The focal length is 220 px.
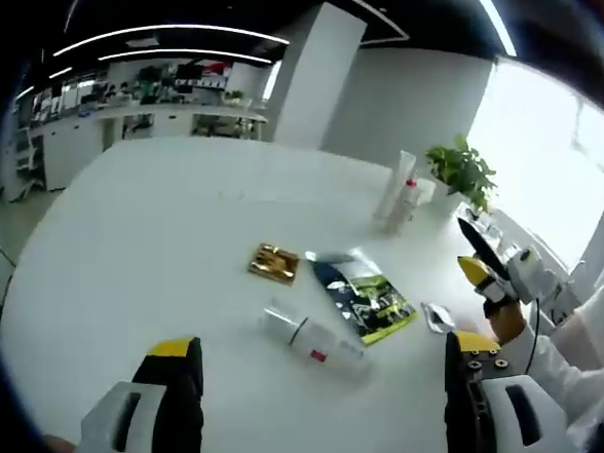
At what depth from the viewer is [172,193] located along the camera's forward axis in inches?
15.14

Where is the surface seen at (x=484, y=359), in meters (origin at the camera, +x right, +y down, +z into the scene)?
(0.075, 0.054, 0.053)

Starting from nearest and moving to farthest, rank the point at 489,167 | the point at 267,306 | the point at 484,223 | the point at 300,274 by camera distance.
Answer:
the point at 267,306
the point at 300,274
the point at 489,167
the point at 484,223

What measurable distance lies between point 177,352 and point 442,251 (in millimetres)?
591

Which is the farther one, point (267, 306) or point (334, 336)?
point (267, 306)

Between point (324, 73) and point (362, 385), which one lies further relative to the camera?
point (324, 73)

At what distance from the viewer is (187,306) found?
0.659 feet

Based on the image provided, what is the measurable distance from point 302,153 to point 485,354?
3.216 feet

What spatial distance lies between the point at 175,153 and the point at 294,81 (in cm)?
231.1

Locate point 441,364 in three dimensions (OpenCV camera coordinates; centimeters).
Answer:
(17.8, 17.8, 19.7)

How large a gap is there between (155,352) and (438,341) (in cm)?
32.2

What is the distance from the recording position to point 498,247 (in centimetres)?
69.2

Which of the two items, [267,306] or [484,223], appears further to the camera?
[484,223]

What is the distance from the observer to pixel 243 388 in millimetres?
146

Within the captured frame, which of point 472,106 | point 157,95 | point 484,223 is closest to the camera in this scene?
point 484,223

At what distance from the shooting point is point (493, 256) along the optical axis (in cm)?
25.0

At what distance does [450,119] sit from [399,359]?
258.1cm

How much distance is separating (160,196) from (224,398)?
37.6 centimetres

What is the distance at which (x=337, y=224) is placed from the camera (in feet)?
1.467

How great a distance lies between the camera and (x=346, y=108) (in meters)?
3.151

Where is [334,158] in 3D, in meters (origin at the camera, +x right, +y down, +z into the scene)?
(0.160, -0.344, 1.058)

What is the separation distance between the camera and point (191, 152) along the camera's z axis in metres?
0.634

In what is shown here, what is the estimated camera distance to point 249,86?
4.239 m
